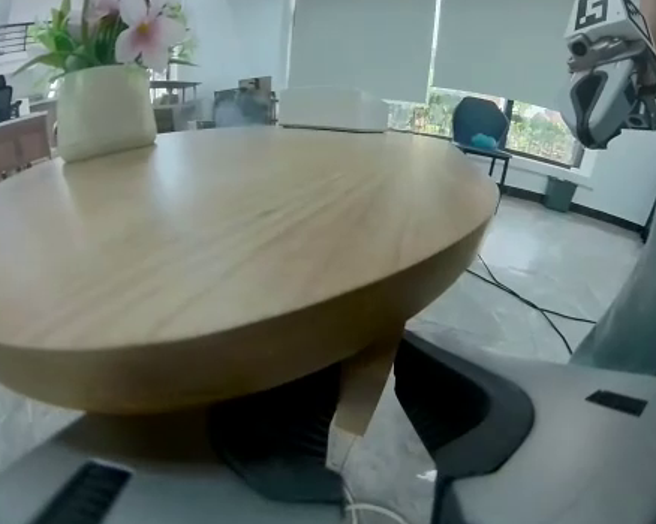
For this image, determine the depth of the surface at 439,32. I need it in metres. 1.34 metres
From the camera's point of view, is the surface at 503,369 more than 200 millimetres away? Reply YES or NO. YES
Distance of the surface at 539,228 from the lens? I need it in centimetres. 113 centimetres
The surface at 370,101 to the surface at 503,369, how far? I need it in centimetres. 70 centimetres
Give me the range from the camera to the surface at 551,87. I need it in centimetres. 111 centimetres
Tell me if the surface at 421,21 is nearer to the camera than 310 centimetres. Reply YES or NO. YES
